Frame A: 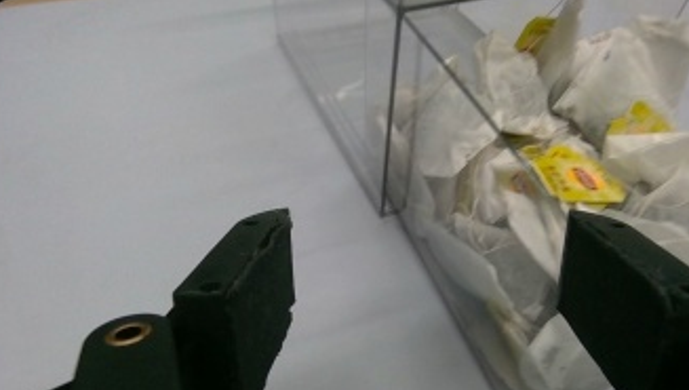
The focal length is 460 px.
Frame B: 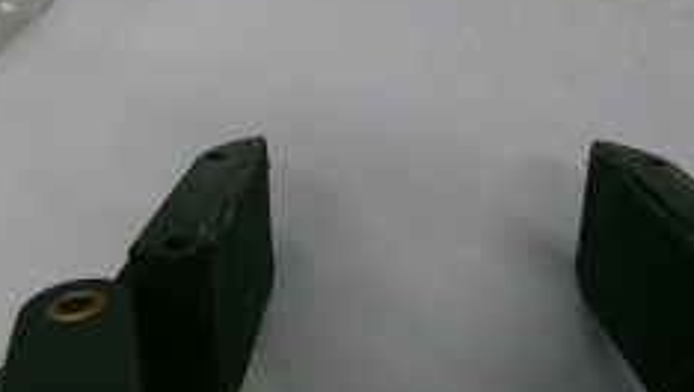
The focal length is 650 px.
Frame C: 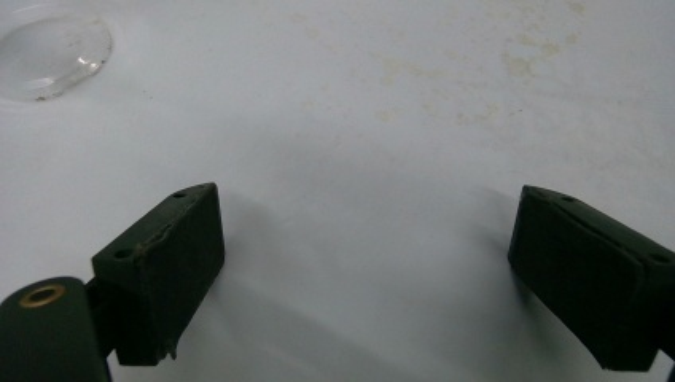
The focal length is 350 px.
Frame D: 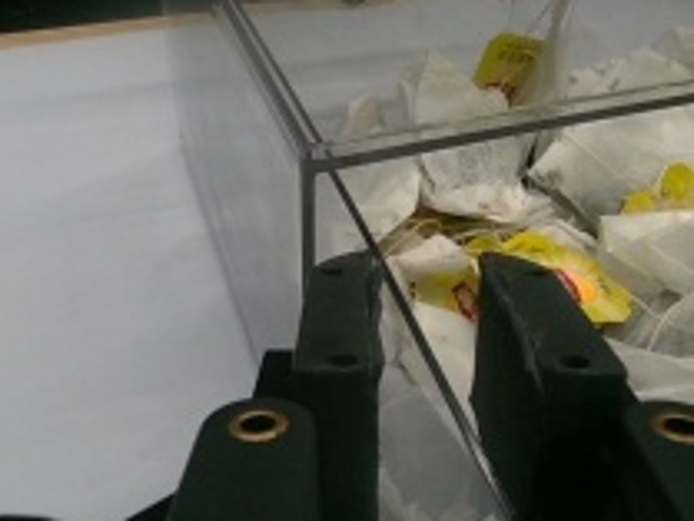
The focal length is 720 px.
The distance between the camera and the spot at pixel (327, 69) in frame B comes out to 12.9 centimetres.
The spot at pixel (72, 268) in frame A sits 22.0 centimetres from the camera.
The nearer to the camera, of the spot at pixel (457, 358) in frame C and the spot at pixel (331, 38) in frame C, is the spot at pixel (457, 358) in frame C.
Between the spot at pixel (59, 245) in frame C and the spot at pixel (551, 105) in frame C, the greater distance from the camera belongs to the spot at pixel (551, 105) in frame C.
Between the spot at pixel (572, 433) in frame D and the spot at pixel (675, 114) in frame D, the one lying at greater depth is the spot at pixel (675, 114) in frame D.
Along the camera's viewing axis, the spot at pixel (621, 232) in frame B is 8.2 centimetres out.
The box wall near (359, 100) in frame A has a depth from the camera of 22.1 centimetres.
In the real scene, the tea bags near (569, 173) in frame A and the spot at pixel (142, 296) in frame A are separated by 19.1 centimetres, point to point.
